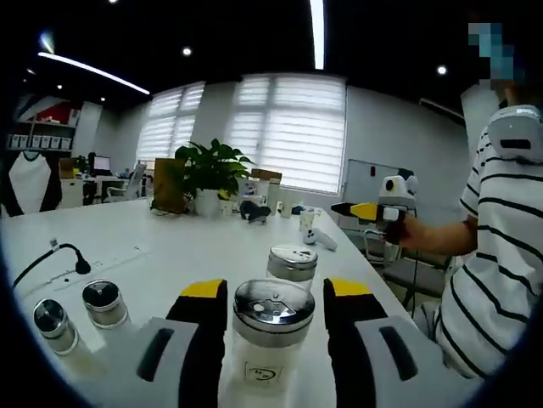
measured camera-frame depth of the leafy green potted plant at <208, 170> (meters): 0.731
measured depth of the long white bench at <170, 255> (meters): 0.348
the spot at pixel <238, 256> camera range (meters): 0.431
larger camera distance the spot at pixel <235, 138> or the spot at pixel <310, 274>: spot at pixel <235, 138>
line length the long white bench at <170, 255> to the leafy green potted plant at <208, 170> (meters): 0.467
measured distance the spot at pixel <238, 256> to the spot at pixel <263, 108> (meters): 2.441
